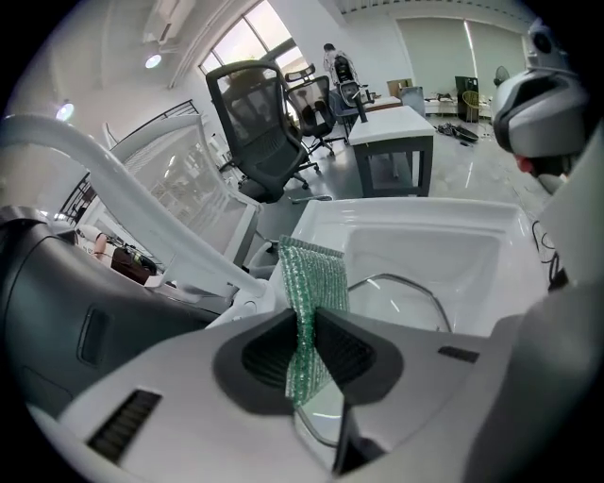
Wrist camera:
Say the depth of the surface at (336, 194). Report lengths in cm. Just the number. 120.4
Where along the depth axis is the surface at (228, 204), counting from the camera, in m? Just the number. 0.591
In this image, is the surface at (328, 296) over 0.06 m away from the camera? Yes
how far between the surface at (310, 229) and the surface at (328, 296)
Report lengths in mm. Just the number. 197
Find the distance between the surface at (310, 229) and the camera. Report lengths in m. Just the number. 0.305
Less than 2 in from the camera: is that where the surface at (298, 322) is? No
